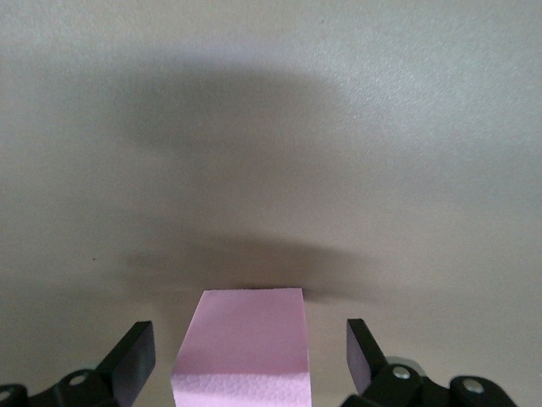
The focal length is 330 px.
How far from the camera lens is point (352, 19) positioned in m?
0.139

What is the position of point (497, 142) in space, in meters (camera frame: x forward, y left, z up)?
(0.151, -0.104, 0.029)

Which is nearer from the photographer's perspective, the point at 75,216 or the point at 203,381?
the point at 203,381

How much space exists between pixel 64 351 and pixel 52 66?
0.180 metres

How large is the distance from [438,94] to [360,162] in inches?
1.77

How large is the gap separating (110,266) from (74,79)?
0.104 metres

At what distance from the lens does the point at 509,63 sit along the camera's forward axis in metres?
0.139

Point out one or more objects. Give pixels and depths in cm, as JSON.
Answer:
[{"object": "pink block", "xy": [246, 348], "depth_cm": 14.1}]

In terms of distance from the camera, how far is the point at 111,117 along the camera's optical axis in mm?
163

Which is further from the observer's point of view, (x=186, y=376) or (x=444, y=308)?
(x=444, y=308)

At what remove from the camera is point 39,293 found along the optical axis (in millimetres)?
205

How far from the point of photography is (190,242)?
0.183m

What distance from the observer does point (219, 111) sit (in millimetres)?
157

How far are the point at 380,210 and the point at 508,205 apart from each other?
0.062m

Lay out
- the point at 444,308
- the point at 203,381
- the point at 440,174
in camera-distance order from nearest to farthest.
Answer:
the point at 203,381, the point at 440,174, the point at 444,308

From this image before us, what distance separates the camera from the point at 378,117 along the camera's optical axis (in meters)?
0.152

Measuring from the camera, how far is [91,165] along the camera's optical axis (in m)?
0.173

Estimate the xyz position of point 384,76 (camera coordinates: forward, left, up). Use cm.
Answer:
(14.6, -5.0, 5.7)
